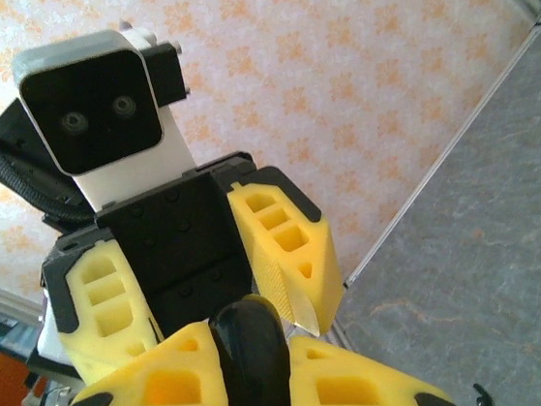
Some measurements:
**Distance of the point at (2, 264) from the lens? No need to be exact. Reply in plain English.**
The range from the camera to the point at (2, 264) is 71 centimetres.

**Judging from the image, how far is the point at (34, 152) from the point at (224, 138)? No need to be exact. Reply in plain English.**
Between the point at (34, 152) and the point at (224, 138), the distance is 50 centimetres.

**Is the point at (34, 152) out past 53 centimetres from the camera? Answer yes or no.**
No

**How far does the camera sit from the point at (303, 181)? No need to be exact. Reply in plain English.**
The point at (303, 181) lies at roughly 77 centimetres from the camera.

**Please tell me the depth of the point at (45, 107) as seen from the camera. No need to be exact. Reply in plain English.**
The range from the camera to the point at (45, 107) is 13 centimetres.

